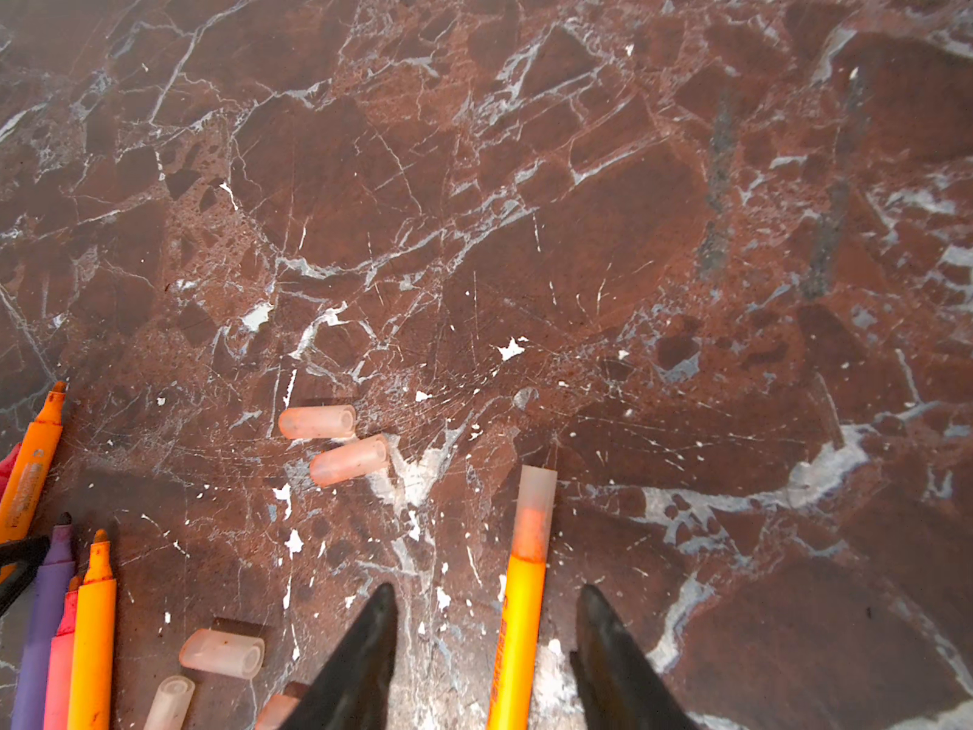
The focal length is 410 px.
Prompt: Ranked by vertical place in the image, with rank 1 nearest the top edge, which of the purple pen near [56, 571] or the orange pen near [510, 701] has the higher-numbered rank?
Response: The orange pen

Prompt: Sliding the purple pen near [56, 571] toward the orange pen near [510, 701]? Push it left or right, as the camera sees it?
Response: Right

Prompt: Would a line sliding down from the top of the photo reach the purple pen near [56, 571] before the orange pen near [510, 701]?
Response: Yes

Prompt: Moving straight from the camera at a steady speed, which of the purple pen near [56, 571] or the orange pen near [510, 701] would be reached later?
Response: The purple pen

Prompt: If a crop box centered on the purple pen near [56, 571] were slid until it was centered on the orange pen near [510, 701], would it slide right or left?
Response: Right

